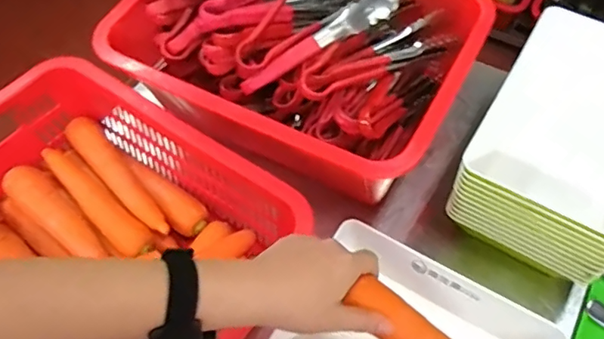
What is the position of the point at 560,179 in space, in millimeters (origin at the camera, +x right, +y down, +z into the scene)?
(311, 11, 611)

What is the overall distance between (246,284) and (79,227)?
393 millimetres

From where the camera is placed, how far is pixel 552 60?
24.97 inches

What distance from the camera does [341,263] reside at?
0.45 meters

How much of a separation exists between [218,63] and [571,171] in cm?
46.8

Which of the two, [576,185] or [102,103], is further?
[102,103]

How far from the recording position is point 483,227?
2.109ft

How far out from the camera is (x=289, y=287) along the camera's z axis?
423 mm

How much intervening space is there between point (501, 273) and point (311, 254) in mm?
383

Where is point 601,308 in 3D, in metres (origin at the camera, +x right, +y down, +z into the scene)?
(0.380, 0.176, 0.647)

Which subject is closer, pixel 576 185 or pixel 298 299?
pixel 298 299

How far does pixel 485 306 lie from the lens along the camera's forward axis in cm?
62.1

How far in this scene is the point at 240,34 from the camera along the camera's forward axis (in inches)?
26.51

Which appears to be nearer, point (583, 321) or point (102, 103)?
point (583, 321)

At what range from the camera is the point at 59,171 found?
74.3cm

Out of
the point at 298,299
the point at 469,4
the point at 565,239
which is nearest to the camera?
the point at 298,299

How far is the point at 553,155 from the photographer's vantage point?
62.5 cm

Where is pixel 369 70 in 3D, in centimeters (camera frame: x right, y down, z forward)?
(8.8, -12.8, 67.1)

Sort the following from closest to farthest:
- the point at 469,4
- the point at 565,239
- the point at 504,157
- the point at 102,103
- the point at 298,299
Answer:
the point at 298,299 → the point at 565,239 → the point at 504,157 → the point at 469,4 → the point at 102,103

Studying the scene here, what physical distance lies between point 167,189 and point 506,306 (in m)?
0.46

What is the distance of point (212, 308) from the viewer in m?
0.39

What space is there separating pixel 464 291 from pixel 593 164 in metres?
0.22

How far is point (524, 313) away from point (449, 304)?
0.281 ft
